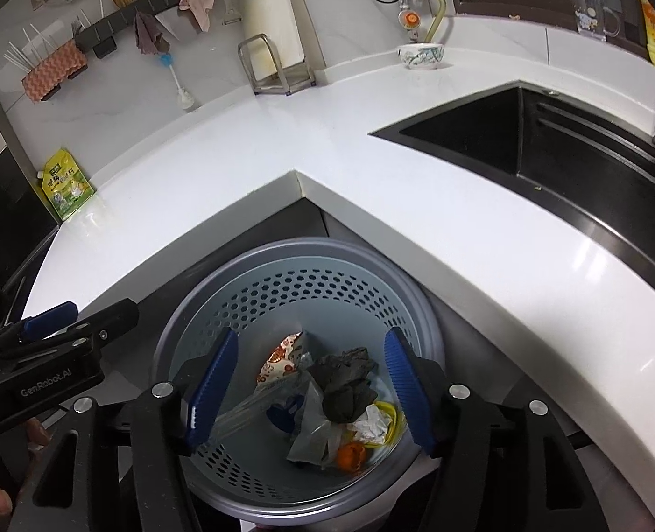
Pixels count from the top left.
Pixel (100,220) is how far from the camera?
Roughly 0.379 m
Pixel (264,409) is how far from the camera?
Roughly 0.360 m
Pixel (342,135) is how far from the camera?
Roughly 0.317 m
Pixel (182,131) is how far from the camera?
Roughly 0.652 m
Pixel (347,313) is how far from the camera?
Roughly 0.348 m
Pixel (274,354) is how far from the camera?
Roughly 0.377 m
